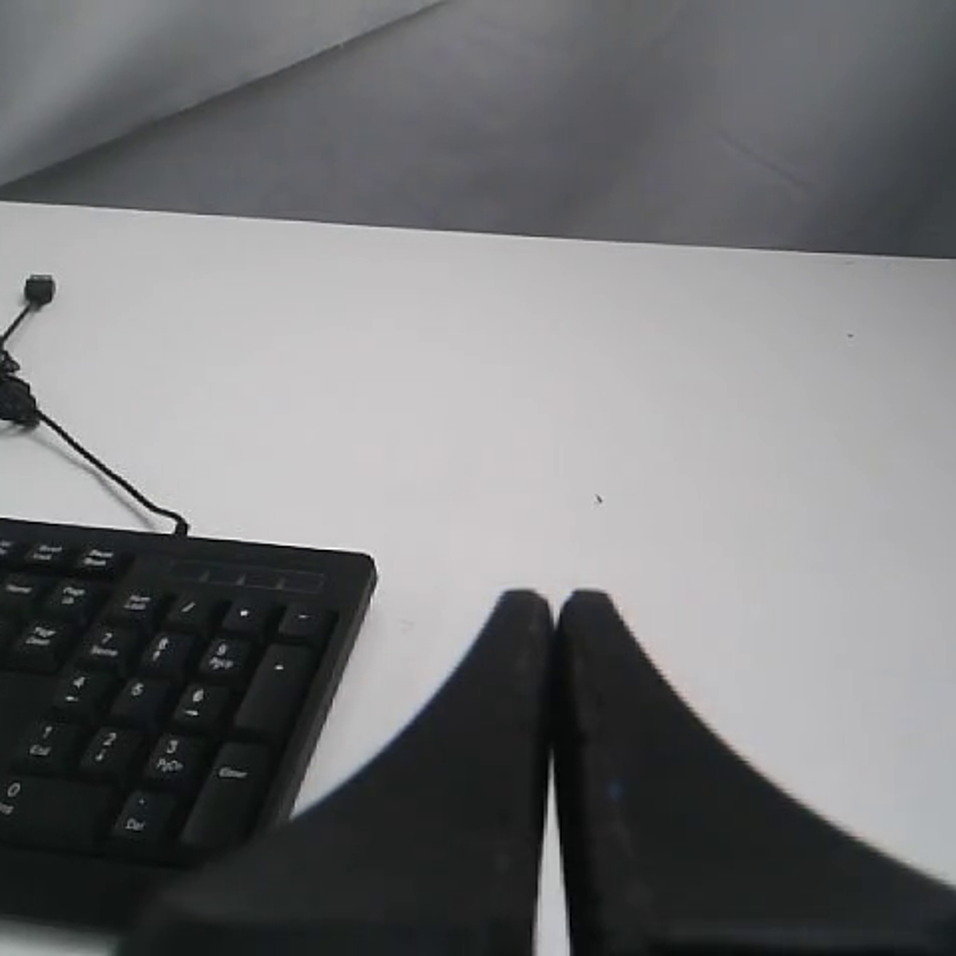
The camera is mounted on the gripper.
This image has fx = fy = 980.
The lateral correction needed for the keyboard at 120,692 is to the left.
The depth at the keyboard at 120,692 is 31.3 centimeters.
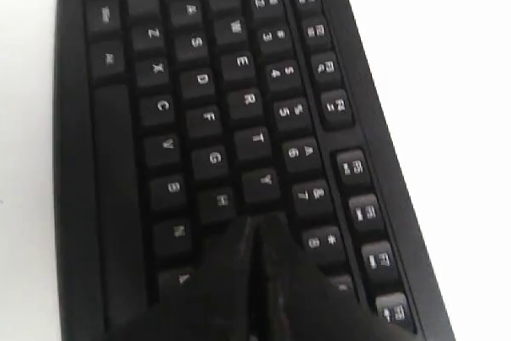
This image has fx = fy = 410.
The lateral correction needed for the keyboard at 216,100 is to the left.
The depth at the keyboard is 18.3 centimeters.
